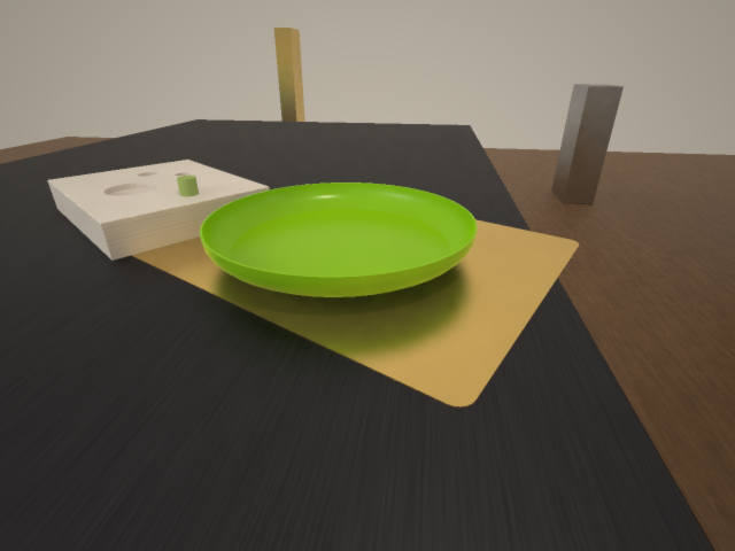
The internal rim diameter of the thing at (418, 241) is 23 centimeters.
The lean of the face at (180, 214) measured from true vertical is 0°.
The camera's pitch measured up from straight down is 63°.
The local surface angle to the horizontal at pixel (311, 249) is 0°.
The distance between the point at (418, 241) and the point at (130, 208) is 26 centimeters.
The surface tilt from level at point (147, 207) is 1°.
